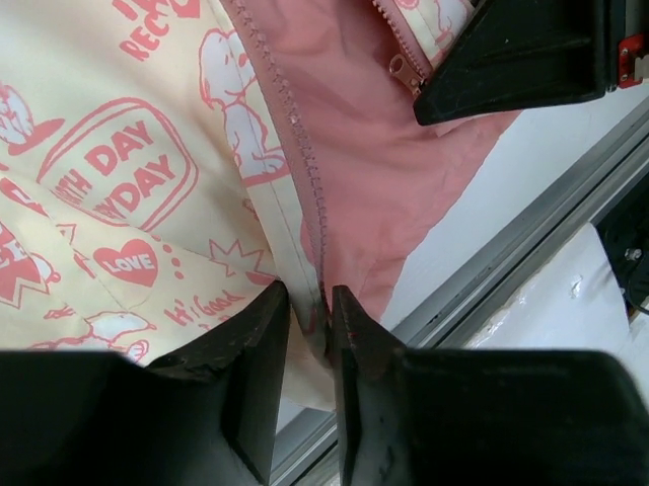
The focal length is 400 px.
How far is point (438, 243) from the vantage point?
0.274 metres

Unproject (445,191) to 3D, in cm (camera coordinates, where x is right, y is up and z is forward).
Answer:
(7.7, 3.5, 25.4)

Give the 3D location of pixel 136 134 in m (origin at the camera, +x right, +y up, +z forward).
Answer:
(-0.075, 0.045, 0.158)

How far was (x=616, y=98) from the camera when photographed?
0.324 meters

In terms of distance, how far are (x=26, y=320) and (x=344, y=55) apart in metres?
0.197

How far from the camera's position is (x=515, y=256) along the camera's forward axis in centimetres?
31.1

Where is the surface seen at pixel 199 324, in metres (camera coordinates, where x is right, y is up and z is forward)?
(-0.058, -0.036, 0.186)

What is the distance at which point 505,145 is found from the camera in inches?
11.24

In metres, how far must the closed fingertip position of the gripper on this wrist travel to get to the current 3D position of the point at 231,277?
0.049

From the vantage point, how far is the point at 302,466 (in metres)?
0.257

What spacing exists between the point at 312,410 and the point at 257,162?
0.178m

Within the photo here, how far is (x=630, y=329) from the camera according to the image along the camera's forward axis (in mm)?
368

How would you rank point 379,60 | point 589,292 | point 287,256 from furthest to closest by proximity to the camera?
point 589,292
point 379,60
point 287,256

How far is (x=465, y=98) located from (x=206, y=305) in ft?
0.519

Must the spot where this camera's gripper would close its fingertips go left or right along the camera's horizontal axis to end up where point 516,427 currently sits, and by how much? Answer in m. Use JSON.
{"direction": "right", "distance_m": 0.021}

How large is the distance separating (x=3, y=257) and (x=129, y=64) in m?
0.100

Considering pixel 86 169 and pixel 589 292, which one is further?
pixel 589 292

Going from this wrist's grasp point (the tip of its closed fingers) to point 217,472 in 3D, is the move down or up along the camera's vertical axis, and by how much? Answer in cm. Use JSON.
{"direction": "down", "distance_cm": 2.3}

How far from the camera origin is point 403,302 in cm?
26.8

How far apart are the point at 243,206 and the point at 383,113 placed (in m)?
0.100

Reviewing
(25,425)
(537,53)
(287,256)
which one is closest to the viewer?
(25,425)

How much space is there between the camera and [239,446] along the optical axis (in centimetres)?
7.7

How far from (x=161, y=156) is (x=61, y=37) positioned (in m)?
0.054

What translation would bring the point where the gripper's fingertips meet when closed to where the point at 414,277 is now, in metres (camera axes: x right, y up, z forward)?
(0.067, -0.004, 0.120)

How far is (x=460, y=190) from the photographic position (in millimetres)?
265

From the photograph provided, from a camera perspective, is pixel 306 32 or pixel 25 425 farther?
pixel 306 32

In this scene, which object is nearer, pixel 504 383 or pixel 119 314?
pixel 504 383
